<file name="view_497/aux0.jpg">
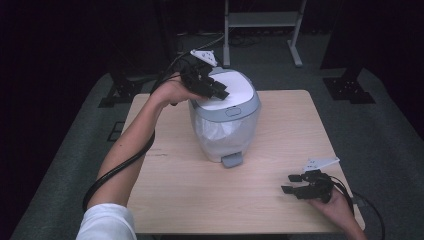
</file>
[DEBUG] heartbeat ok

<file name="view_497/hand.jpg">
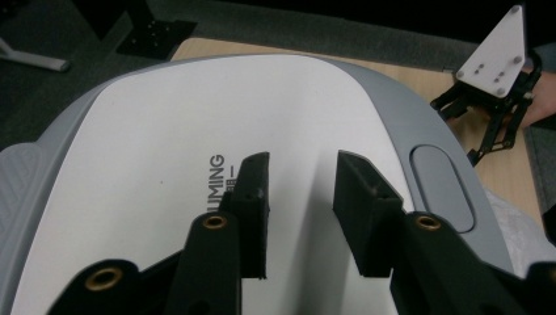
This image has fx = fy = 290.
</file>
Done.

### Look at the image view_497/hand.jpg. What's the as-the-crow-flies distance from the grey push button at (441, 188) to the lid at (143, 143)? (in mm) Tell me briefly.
About 137mm.

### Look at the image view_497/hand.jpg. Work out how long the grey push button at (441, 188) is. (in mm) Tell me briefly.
Roughly 38mm at its longest.

